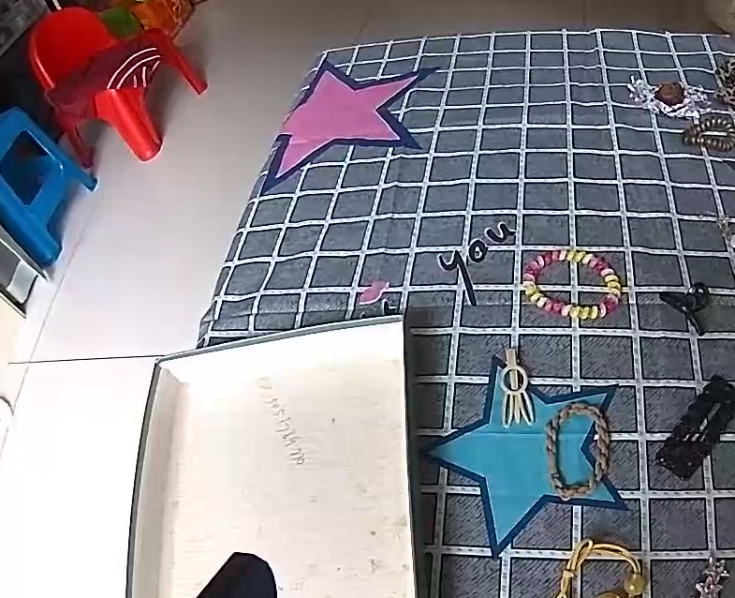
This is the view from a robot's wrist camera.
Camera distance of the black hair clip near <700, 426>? 12.4in
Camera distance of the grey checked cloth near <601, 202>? 17.6in
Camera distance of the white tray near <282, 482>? 15.0in
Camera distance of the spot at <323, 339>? 16.4in
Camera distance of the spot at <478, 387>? 15.1in
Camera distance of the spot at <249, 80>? 73.2in
